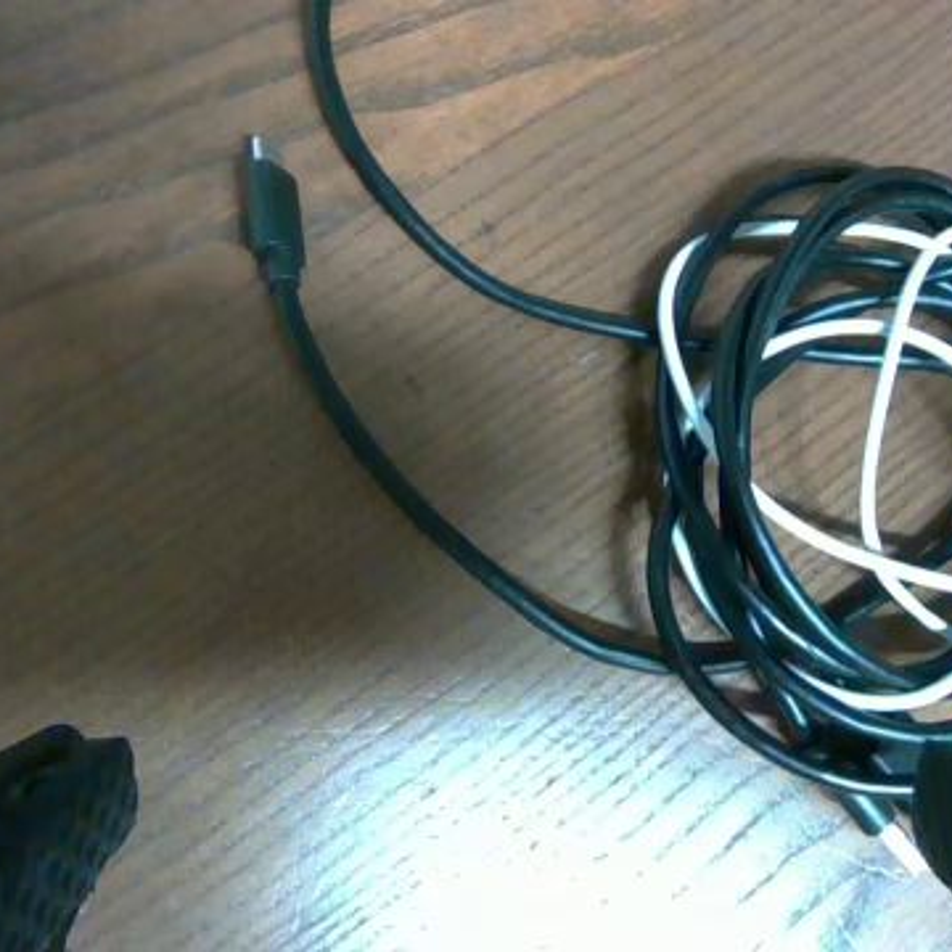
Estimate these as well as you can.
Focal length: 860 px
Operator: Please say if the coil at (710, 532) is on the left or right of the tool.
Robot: right
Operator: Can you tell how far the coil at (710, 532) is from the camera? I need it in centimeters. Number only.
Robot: 16.9
